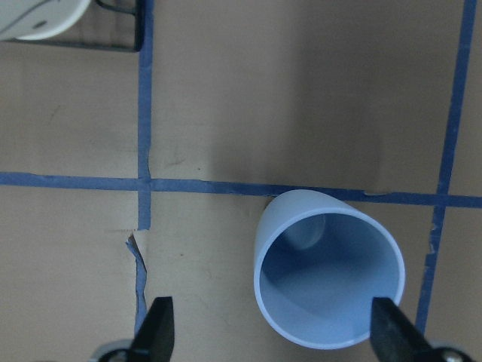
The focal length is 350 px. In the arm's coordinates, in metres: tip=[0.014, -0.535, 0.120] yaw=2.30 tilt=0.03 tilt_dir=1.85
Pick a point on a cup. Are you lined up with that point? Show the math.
Cup: at (325, 258)
Where the gripper would land: (265, 285)
Error right in the image ≈ 0.053 m
Error up in the image ≈ -0.015 m (as if seen from straight overhead; perspective puts the point's pixel above the landing spot)
Image right, in the arm's axes = (cos(yaw), sin(yaw)) = (cos(2.30), sin(2.30)) = (-0.666, 0.746)
Image up, in the arm's axes = (-sin(yaw), cos(yaw)) = (-0.746, -0.666)
Move = error right × image right + error up × image up = 0.053 × (-0.666, 0.746) + (-0.015) × (-0.746, -0.666) = (-0.024, 0.050) m
New position = tip + move = (0.014, -0.535) + (-0.024, 0.050) = (-0.010, -0.485) m
Length of the move = √((-0.024)² + 0.050²) = 0.055 m
Lined up (within 0.02 m)? 0.055 ≥ 0.02, so no
